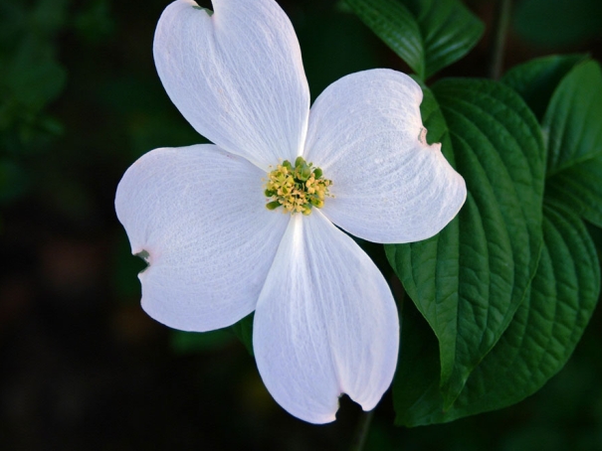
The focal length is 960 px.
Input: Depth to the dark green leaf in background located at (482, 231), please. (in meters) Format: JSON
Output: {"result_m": 0.188}
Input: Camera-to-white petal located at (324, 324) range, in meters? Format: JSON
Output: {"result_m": 0.183}
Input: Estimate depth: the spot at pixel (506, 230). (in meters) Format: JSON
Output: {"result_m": 0.189}
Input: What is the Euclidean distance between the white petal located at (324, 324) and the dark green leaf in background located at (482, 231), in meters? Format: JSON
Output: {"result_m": 0.036}
